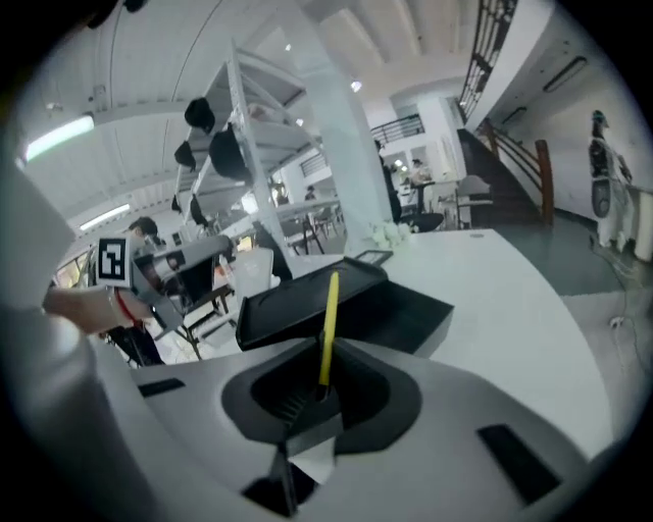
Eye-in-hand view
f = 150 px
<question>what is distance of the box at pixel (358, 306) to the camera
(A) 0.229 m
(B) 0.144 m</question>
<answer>A</answer>
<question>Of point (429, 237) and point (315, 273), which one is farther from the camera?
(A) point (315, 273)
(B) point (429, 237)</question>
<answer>B</answer>
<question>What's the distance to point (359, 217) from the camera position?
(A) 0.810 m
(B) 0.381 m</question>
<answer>A</answer>
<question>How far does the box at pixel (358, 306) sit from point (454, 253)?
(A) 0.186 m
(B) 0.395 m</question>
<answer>B</answer>
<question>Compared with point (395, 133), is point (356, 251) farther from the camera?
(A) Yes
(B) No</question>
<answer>B</answer>
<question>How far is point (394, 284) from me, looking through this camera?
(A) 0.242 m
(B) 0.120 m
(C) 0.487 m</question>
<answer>A</answer>
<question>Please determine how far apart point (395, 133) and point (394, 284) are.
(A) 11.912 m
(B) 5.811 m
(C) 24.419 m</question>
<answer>B</answer>
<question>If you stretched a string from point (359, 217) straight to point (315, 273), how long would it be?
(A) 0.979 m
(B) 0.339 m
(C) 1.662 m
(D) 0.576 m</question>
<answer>D</answer>
